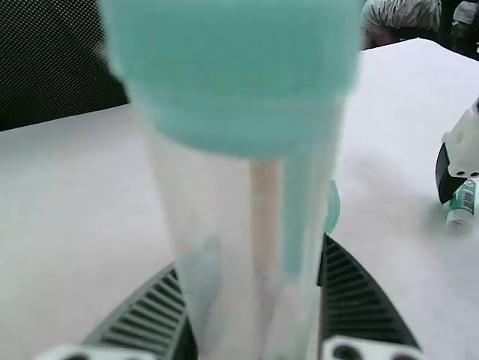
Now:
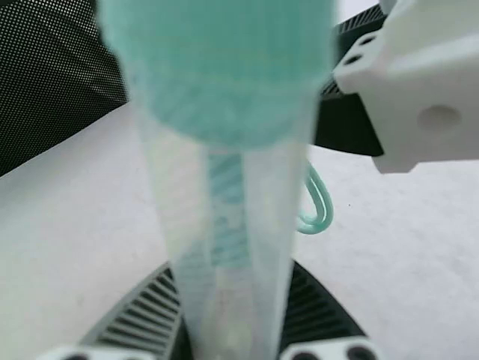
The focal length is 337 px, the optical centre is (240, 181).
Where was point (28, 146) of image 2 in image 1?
[59, 105]
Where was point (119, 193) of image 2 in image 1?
[141, 179]
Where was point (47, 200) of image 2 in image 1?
[67, 163]
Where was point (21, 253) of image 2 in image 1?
[25, 207]
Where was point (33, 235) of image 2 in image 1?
[43, 193]
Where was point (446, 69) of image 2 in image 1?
out of view
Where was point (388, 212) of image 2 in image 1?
[408, 285]
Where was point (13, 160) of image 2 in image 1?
[40, 113]
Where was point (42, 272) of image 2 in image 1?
[42, 233]
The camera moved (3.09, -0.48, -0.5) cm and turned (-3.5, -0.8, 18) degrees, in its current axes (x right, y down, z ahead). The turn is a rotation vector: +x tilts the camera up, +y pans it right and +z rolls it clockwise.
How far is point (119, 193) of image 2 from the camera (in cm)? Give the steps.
In image 1: (141, 179)
Lens distortion: small
Corrected for the turn = (141, 179) rotated by (3.5, 0.8, -18) degrees = (147, 189)
Disparity in x = 147 - 119 = 28 px
Pixels from centre = 147 - 240 = -93 px
Depth = (focal length · move right - pixels from centre · move ahead) / disparity = (337 · 3.09 - (-93) · (-0.5)) / 28 = (1041.33 - 46.5) / 28 = 994.83 / 28 = 35.5 cm
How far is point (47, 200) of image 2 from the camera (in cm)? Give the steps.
In image 1: (67, 163)
Lens distortion: small
Corrected for the turn = (67, 163) rotated by (3.5, 0.8, -18) degrees = (72, 196)
Disparity in x = 72 - 47 = 25 px
Pixels from centre = 72 - 240 = -168 px
Depth = (focal length · move right - pixels from centre · move ahead) / disparity = (337 · 3.09 - (-168) · (-0.5)) / 25 = (1041.33 - 84) / 25 = 957.33 / 25 = 38.3 cm
